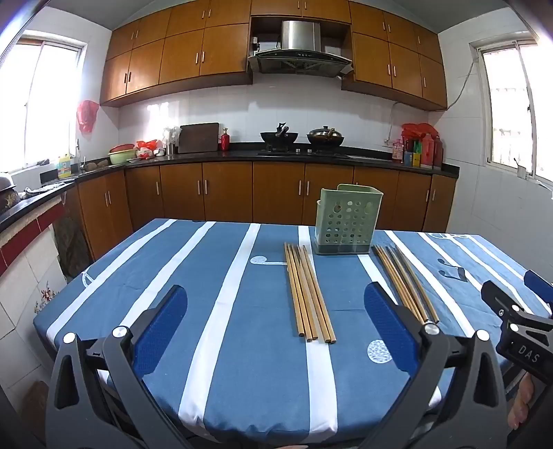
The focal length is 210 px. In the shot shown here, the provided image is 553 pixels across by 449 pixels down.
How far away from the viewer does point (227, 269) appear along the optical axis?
38.7 centimetres

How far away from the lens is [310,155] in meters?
1.577

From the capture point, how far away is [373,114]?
1.844 m

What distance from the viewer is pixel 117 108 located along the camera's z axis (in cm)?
171.7

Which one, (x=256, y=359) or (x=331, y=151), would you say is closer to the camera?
(x=256, y=359)

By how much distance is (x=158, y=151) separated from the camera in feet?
6.130

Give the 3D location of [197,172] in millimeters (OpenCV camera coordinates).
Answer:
(-589, -388, 1506)

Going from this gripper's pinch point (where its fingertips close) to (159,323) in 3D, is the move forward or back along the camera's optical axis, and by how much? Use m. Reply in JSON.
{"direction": "back", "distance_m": 0.053}

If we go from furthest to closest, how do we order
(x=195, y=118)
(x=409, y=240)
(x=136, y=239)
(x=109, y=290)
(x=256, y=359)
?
(x=195, y=118) → (x=409, y=240) → (x=136, y=239) → (x=109, y=290) → (x=256, y=359)

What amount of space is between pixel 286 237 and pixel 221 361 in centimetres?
36.2

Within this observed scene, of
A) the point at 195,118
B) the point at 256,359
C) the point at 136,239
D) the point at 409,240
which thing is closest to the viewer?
the point at 256,359

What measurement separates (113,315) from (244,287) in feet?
0.736

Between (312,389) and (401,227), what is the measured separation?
1.863m

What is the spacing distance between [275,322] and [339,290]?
0.128 meters

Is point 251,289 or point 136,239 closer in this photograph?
point 251,289

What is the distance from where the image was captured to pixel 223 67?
1377 mm

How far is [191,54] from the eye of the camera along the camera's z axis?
130.7 centimetres

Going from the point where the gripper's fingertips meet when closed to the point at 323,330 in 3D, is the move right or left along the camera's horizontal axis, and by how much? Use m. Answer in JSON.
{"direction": "right", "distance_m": 0.063}

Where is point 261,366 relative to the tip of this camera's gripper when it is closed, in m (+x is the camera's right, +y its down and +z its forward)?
(-0.016, 0.125, 0.069)

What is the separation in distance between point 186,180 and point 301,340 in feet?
5.086

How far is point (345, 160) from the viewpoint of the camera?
4.866ft

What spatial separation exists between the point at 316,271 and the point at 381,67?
6.495 ft

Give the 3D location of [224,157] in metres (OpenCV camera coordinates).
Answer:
(-0.374, -0.487, 1.479)

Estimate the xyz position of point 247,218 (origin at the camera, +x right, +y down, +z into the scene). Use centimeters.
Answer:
(-21.7, -4.2, 164.9)

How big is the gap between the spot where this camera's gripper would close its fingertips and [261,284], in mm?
230

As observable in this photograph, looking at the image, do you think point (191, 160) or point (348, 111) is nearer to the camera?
point (191, 160)

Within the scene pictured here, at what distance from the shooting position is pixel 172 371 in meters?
0.175
